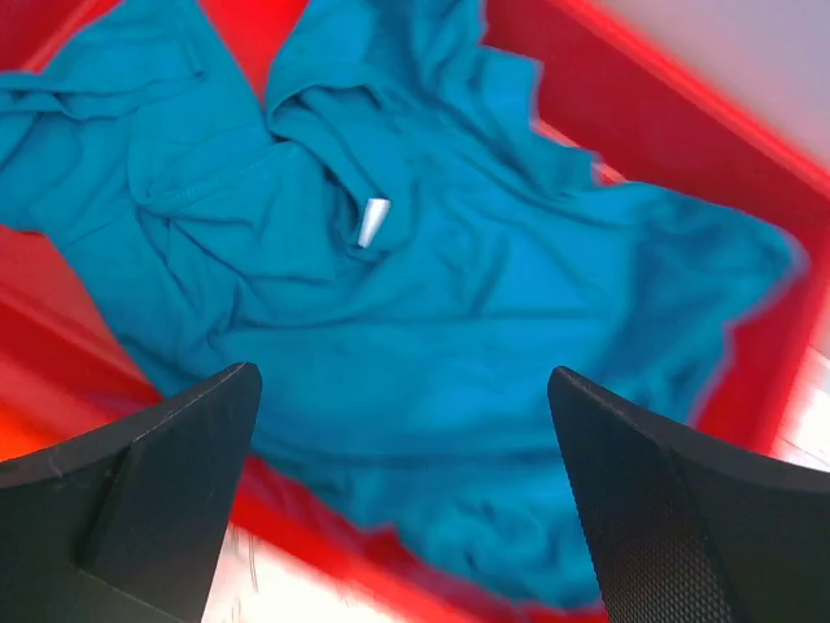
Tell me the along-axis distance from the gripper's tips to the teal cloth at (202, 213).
0.119 m.

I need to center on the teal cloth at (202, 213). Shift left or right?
Left.

